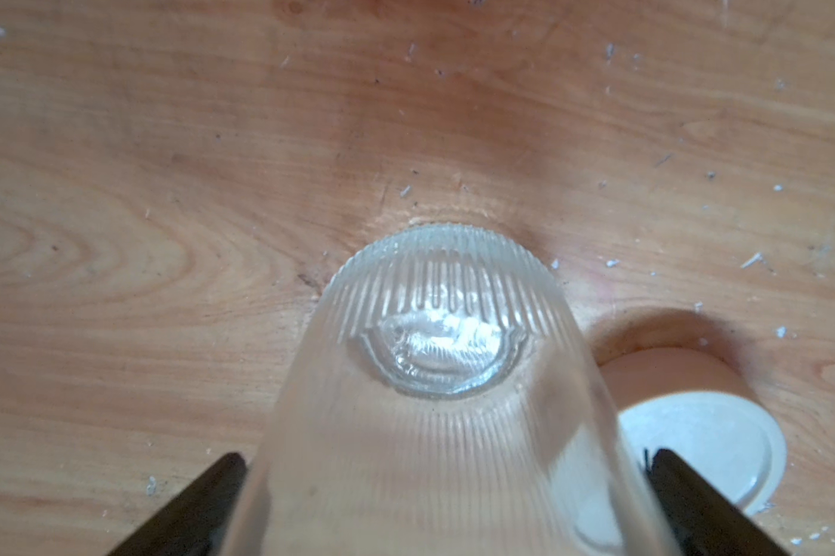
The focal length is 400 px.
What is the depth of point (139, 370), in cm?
14.7
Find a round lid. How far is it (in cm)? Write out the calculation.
Position in the image: (689, 408)
Edge pixels: (604, 375), (785, 462)
Apparent size = √((785 − 604)² + (462 − 375)²) = 201 px
Actual size ≈ 6.6 cm
Distance = focal length × actual size / apparent size = 400 × 6.6 / 201 = 13.1 cm
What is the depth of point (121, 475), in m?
0.168
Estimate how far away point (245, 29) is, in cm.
10.4
